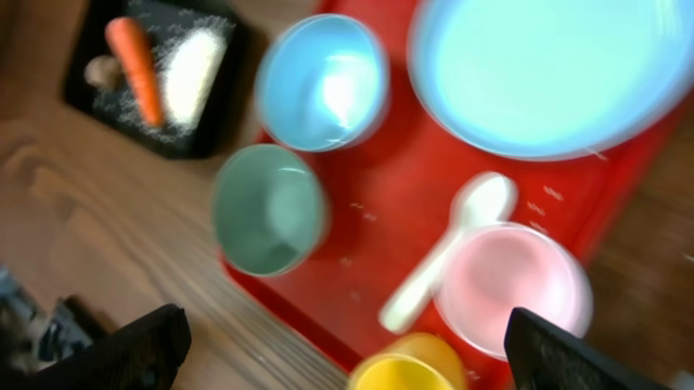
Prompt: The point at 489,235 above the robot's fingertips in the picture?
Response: yes

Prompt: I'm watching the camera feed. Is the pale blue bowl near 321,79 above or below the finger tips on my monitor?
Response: above

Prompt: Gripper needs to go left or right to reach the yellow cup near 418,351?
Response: right

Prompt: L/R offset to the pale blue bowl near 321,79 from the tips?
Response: left 2.4 centimetres

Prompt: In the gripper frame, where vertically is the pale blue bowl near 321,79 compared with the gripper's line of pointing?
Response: up 3.0 centimetres

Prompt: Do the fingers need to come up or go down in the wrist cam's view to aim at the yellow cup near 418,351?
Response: down

